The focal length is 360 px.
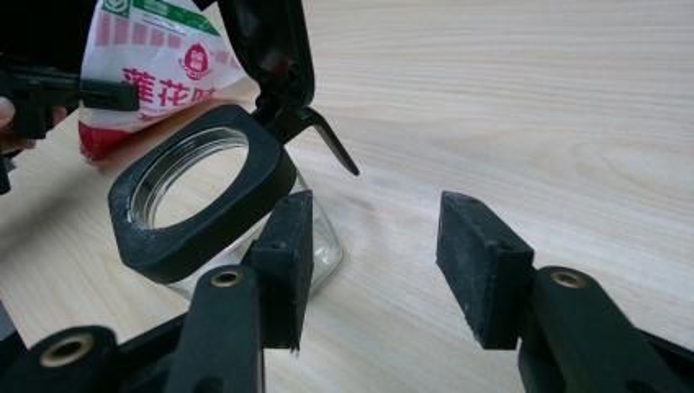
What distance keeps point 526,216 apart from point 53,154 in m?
0.497

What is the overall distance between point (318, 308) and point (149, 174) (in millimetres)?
104

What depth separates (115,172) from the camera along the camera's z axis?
13.39 inches

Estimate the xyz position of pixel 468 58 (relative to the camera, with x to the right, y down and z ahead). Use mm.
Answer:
(95, -107, 274)

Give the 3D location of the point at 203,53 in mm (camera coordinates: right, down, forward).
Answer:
(-124, -124, 307)

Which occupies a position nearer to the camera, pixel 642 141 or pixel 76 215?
pixel 642 141

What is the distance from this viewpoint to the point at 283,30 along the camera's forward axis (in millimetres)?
118

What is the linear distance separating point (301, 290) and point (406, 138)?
0.178 metres

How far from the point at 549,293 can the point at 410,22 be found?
1.086 feet

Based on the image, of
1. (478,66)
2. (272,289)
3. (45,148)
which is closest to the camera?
(272,289)

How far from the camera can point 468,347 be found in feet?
0.491

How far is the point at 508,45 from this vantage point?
269mm

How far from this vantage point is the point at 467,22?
30.6 cm

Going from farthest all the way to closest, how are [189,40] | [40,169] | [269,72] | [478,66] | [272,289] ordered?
[40,169] > [189,40] > [478,66] > [269,72] > [272,289]

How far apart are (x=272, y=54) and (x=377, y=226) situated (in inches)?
4.24

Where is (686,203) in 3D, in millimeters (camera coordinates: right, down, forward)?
(151, 3, 157)

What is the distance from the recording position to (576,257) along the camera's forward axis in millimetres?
158

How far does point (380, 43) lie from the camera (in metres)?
0.329

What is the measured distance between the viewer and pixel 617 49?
0.752ft

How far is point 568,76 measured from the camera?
229mm

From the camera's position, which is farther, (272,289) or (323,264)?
(323,264)

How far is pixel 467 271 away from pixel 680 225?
0.136 meters

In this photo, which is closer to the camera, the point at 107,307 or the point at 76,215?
the point at 107,307
